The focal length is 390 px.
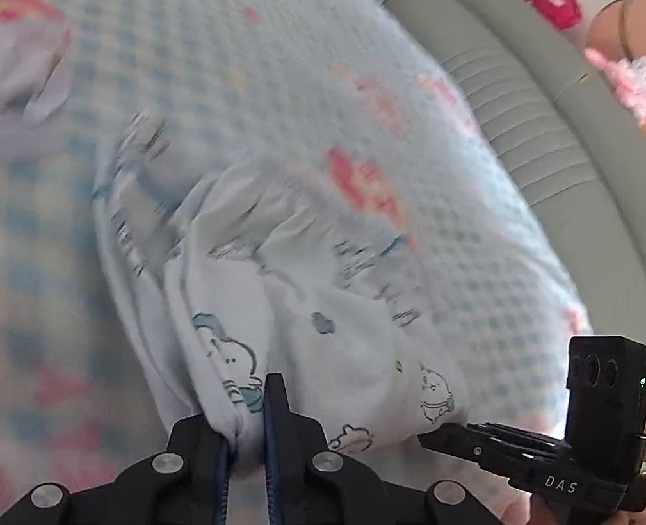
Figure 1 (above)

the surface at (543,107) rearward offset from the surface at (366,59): 24.1 centimetres
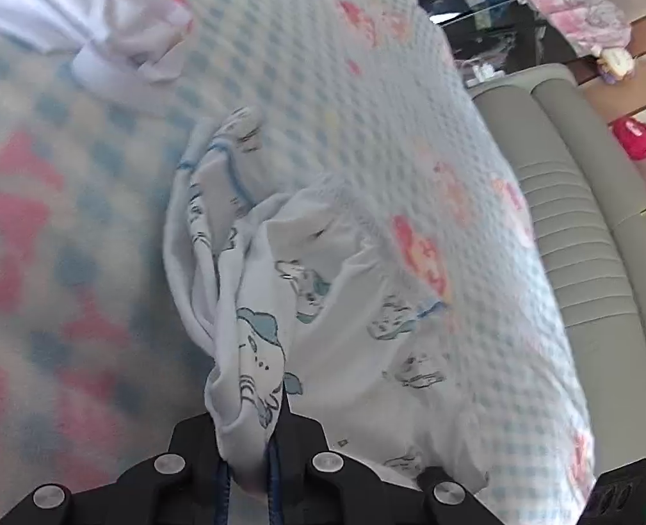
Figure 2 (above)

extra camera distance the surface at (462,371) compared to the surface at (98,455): 30.0 centimetres
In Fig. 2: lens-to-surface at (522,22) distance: 186.0 centimetres
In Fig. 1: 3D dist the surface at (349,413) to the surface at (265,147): 22.9 centimetres
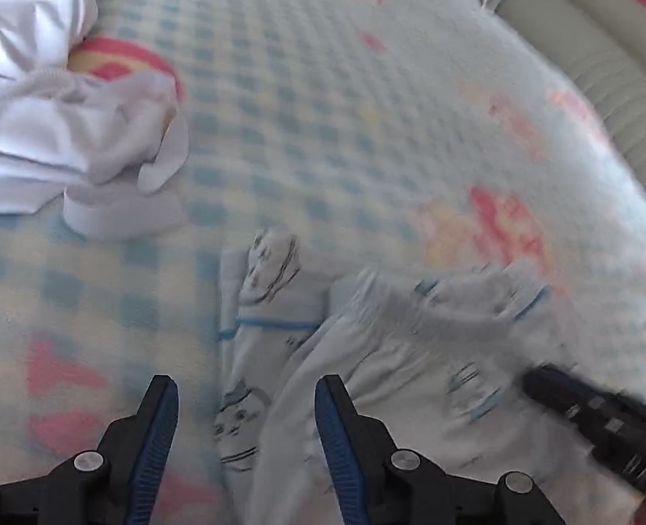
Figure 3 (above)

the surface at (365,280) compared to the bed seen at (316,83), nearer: the surface at (365,280)
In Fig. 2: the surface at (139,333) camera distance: 12.6 centimetres
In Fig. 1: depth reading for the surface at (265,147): 29.9 centimetres
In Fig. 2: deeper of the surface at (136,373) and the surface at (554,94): the surface at (554,94)
